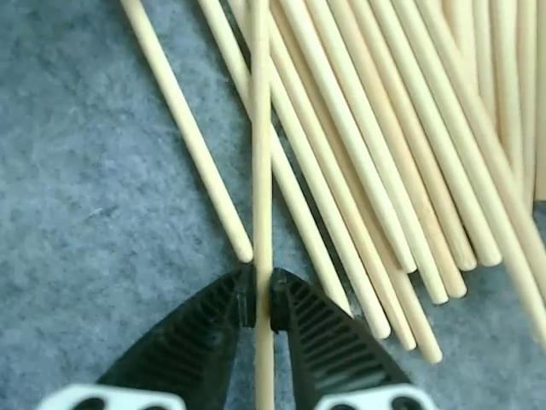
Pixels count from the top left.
<question>How far does the camera sit from the point at 431,248, in cm? Return JSON.</question>
<answer>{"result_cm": 11.6}</answer>
<question>How far off is the point at 194,252 from whoever took this picture, in cm? Return JSON.</question>
<answer>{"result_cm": 12.5}</answer>
<question>How far does the camera sit from the point at 320,301, in cm? Return JSON.</question>
<answer>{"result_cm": 10.6}</answer>
<question>Please report the distance between the lens and the point at 171,352. [cm] Return JSON.</question>
<answer>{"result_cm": 8.7}</answer>
<question>What depth would a depth sensor at the camera report for the point at 128,223, in cm? Return JSON.</question>
<answer>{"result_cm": 12.4}</answer>
<question>From this vantage point, how far off is the point at 106,13, in cm? Return JSON.</question>
<answer>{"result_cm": 12.6}</answer>
